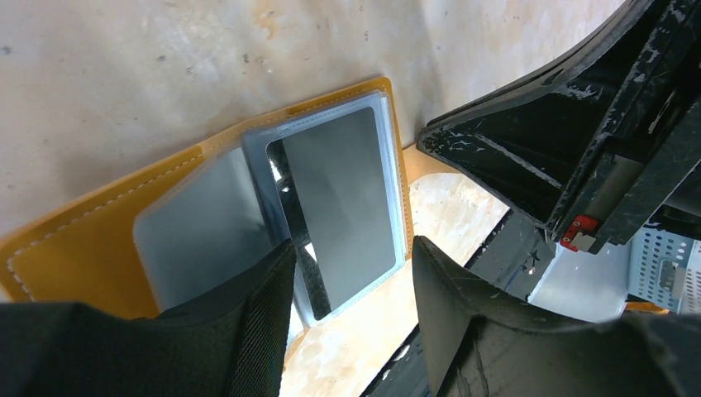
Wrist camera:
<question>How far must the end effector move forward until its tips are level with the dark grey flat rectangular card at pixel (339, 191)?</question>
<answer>22 millimeters</answer>
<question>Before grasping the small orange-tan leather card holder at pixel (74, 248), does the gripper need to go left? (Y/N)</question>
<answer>Y</answer>
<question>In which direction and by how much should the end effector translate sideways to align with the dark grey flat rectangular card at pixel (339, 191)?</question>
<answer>left: 8 millimeters</answer>
